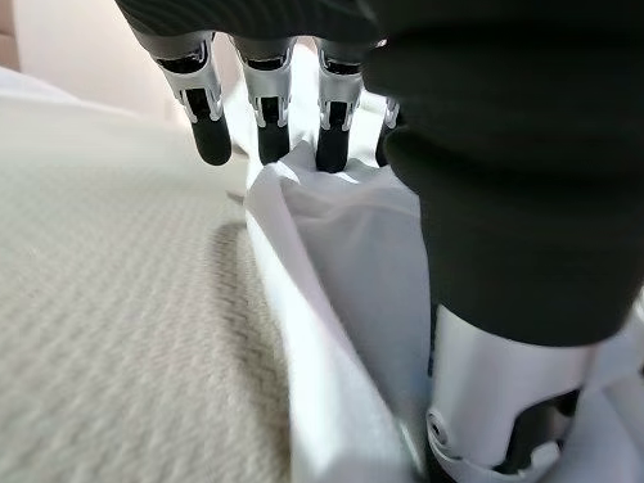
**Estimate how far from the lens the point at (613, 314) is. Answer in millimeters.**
approximately 63 millimeters

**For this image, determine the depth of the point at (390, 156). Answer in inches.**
approximately 2.5 inches

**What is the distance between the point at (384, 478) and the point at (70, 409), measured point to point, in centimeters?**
approximately 6.1 centimeters

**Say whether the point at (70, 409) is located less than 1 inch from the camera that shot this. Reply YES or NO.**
NO

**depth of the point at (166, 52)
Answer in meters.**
approximately 0.104 meters

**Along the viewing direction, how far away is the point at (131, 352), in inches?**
approximately 2.9 inches

